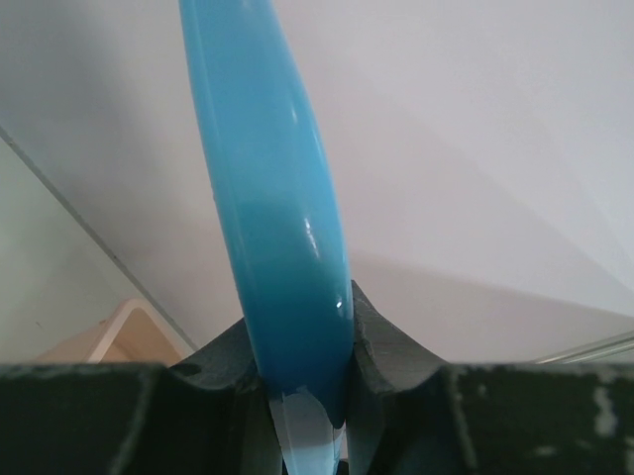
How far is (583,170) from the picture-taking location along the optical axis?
2.214 ft

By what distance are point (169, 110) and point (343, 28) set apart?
253mm

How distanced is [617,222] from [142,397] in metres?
0.895

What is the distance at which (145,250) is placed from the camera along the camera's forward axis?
0.707 metres

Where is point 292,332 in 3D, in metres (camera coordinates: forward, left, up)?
(0.083, 0.005, -0.019)

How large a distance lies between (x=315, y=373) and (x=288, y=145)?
0.047 meters

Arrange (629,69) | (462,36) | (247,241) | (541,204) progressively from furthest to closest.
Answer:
(541,204), (629,69), (462,36), (247,241)

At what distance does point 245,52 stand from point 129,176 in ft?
2.034

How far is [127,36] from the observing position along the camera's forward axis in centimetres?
52.1

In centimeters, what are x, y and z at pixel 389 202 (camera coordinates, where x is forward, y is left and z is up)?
(68.6, -11.7, 5.7)

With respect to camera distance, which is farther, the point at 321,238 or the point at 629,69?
the point at 629,69

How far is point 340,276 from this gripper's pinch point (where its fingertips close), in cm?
6.8

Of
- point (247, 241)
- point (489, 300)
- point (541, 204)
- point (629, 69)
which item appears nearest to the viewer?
point (247, 241)

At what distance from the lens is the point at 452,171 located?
0.660 meters

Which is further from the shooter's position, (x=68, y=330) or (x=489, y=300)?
(x=489, y=300)

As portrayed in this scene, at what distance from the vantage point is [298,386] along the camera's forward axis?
90mm

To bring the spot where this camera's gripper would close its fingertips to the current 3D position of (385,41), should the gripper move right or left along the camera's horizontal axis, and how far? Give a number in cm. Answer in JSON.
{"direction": "right", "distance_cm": 8.8}

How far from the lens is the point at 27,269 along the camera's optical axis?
1.735ft

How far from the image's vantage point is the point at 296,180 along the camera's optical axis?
0.074m

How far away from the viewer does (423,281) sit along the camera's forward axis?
0.795 m

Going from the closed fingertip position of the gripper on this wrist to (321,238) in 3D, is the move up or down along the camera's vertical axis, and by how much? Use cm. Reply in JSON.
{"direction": "up", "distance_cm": 1.8}

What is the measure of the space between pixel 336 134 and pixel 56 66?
371mm

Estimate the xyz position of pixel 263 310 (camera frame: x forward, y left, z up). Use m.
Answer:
(0.080, 0.010, -0.014)

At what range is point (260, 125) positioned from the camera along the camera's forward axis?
0.072 m

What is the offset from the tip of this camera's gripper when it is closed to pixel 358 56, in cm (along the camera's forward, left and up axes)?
(40.0, -5.4, 25.2)

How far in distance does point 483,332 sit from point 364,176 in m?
0.465

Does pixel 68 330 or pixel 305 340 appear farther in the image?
pixel 68 330
